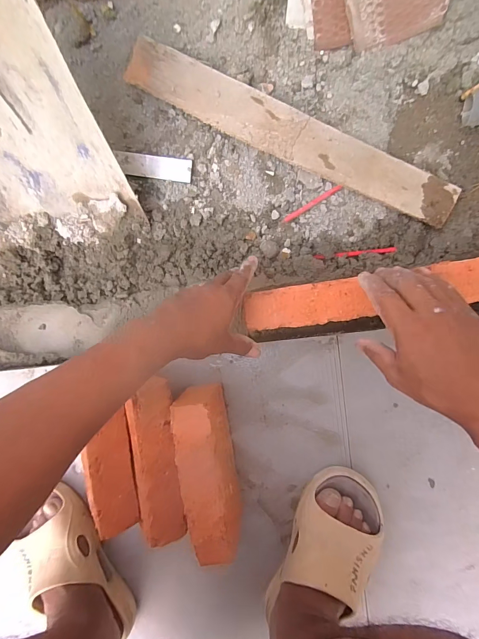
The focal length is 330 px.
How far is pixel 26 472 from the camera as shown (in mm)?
204

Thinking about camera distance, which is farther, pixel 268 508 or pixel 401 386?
pixel 268 508

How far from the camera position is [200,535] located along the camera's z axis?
0.377 metres

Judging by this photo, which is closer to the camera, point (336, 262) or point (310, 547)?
point (310, 547)

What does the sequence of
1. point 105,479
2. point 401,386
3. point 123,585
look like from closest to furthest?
point 401,386 < point 105,479 < point 123,585

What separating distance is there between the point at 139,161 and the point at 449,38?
0.452 meters

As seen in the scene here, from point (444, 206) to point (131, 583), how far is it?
2.377ft

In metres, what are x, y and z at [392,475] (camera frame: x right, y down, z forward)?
(0.209, 0.214, 0.446)

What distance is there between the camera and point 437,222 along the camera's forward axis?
45.9 cm

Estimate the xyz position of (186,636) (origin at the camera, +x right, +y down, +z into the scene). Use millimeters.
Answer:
(-83, 496, 512)

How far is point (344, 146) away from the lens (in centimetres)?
45.5

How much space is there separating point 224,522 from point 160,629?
0.304 metres

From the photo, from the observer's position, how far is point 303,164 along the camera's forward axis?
1.515ft

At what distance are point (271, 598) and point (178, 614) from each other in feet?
0.547

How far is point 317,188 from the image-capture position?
476 mm

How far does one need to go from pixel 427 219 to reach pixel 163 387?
424 mm

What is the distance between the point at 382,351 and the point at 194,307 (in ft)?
0.609

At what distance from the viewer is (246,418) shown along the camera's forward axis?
0.459 meters

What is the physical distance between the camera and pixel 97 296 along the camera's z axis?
0.524m

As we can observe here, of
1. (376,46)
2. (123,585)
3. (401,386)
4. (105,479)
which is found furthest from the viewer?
(123,585)

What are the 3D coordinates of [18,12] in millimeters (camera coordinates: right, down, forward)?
(-211, -293, 311)

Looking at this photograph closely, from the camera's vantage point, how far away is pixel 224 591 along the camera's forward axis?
0.502m

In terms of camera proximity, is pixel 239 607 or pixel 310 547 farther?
pixel 239 607
